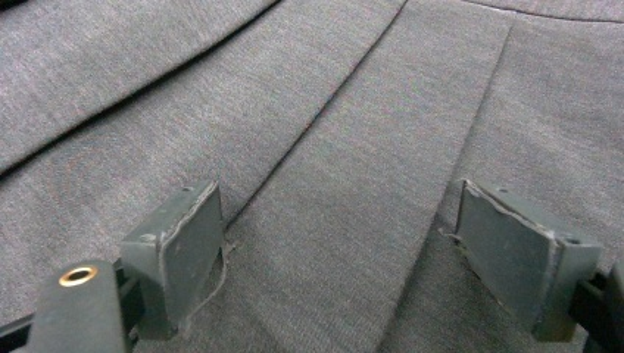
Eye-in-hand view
Give me the range from the camera to the flat pleat panel at (353,183). I need it in inches. Digits only. Answer: 5.1
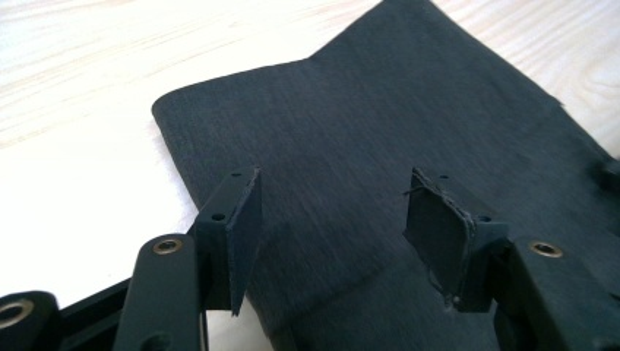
Give me the range from the camera to the plain waistband cloth at (351,125). I need it in inches. Digits only. Answer: 7.2
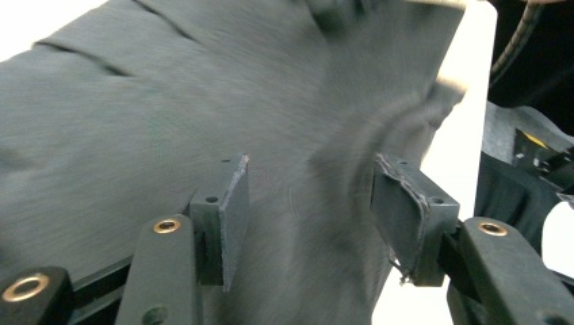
Give me the range from the camera to the dark grey cloth at (136,102). I need it in inches. Digits only. Answer: 7.2
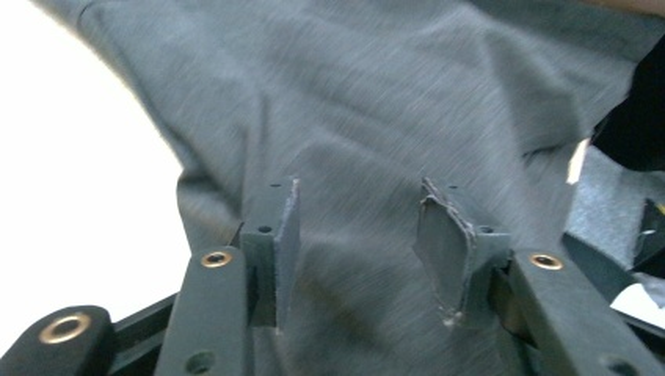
Give me the range from the camera to point (595,143). I need it in inches. Digits only. Answer: 42.7
